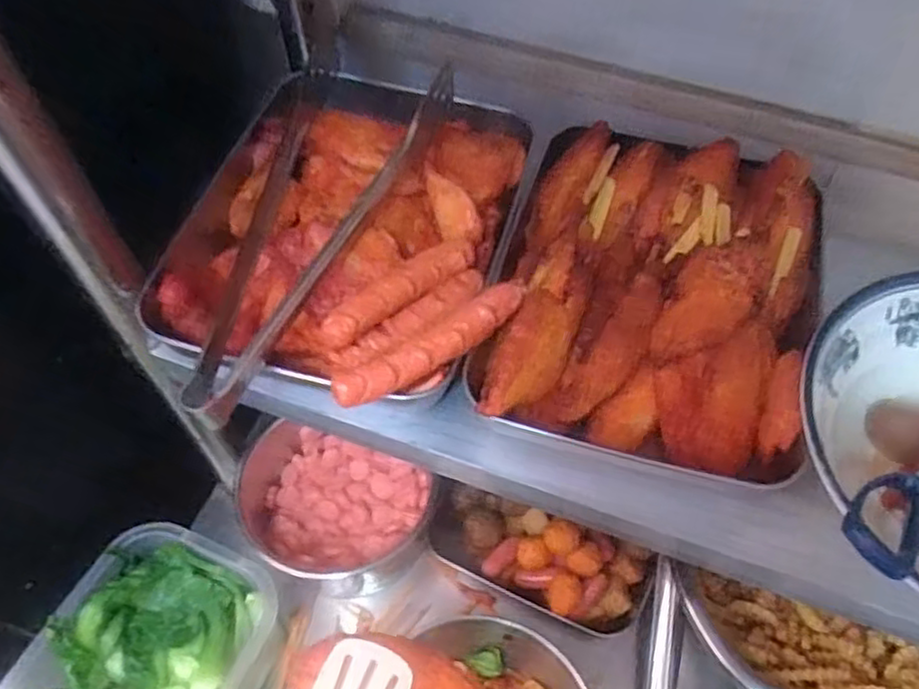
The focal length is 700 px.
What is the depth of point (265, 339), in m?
0.390
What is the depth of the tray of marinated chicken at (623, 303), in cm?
43.4
